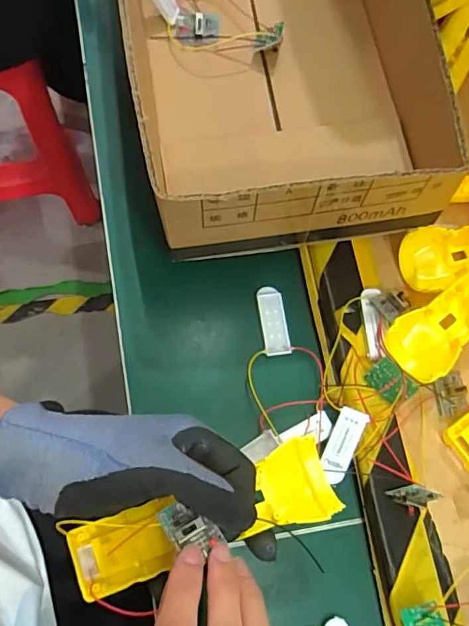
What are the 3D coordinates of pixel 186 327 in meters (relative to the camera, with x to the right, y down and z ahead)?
(-0.039, 0.014, 0.401)

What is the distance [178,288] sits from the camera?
41.6 centimetres

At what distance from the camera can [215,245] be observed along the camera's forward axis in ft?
1.246

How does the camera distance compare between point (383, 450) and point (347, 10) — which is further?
point (347, 10)

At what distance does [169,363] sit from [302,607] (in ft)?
0.673

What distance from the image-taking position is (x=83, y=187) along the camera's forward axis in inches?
48.45

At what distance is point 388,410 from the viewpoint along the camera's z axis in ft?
1.216

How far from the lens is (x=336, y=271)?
41.9 cm

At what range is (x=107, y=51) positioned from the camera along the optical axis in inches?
18.90

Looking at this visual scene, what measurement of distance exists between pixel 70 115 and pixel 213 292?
806mm

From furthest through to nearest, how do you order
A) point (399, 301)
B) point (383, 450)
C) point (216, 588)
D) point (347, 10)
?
point (347, 10) → point (399, 301) → point (383, 450) → point (216, 588)

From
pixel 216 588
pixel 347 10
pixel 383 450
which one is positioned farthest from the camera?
pixel 347 10

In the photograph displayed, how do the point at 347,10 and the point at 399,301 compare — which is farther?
the point at 347,10

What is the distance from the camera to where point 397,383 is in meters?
0.376

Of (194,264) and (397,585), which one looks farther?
(194,264)

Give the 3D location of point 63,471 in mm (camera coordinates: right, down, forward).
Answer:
(-88, 82, 249)

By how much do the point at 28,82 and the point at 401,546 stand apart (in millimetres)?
948

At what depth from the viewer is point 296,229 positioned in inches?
14.81

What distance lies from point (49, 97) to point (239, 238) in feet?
2.682

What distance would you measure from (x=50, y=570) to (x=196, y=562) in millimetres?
222

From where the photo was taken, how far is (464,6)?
482mm

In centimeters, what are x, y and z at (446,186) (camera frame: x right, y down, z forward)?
(14.6, -8.5, 36.2)

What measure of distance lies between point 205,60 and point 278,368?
28.1cm
